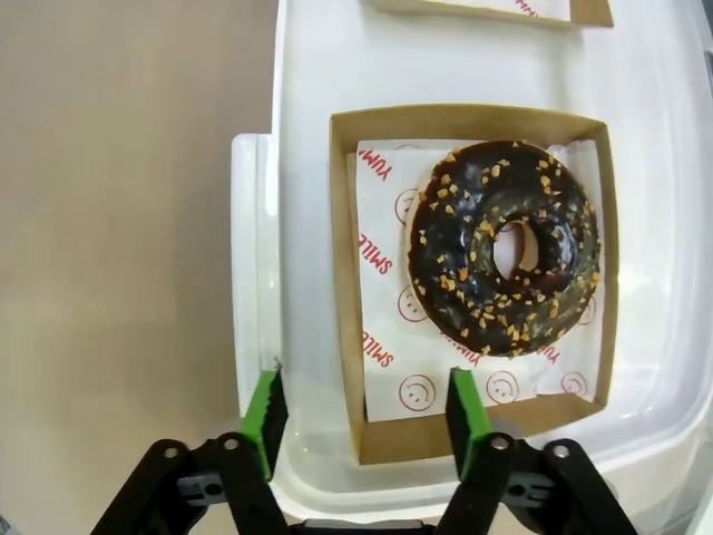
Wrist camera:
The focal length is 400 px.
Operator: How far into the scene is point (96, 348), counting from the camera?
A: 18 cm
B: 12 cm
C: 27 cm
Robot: A
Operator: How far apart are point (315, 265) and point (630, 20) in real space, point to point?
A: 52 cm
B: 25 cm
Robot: B
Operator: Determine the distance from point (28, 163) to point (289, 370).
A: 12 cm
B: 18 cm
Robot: B
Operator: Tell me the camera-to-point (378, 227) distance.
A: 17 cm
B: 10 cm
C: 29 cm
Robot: A
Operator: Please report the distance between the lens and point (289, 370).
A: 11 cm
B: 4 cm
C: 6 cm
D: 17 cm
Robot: D
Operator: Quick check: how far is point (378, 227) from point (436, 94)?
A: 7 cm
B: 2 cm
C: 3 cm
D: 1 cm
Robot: A
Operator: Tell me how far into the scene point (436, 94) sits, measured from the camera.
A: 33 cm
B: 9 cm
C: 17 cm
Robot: C
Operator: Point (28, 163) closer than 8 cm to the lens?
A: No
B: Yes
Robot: A
